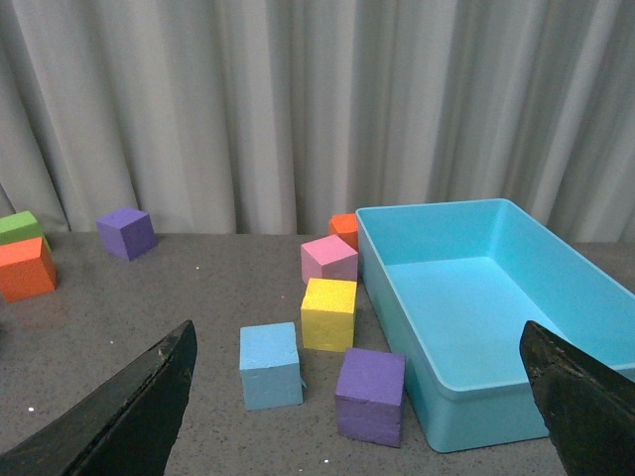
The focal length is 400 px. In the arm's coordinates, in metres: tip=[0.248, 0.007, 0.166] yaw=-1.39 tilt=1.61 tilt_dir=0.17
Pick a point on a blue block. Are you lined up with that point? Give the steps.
Blue block: pixel (270, 364)
Where the gripper would land if lowered straight down: below the image
Offset right in the image ≈ -0.058 m
Offset up in the image ≈ 0.199 m
Image right, in the arm's axes = (cos(yaw), sin(yaw)) = (cos(-1.39), sin(-1.39)) = (0.180, -0.984)
Image up, in the arm's axes = (-sin(yaw), cos(yaw)) = (0.984, 0.180)
Move = offset right · image right + offset up · image up = -0.058 · (0.180, -0.984) + 0.199 · (0.984, 0.180) = (0.185, 0.093) m
New position = tip + move = (0.248, 0.007) + (0.185, 0.093) = (0.433, 0.100) m
Length of the move = √(0.185² + 0.093²) = 0.207 m
Lined up (within 0.02 m)? 0.207 ≥ 0.02, so no
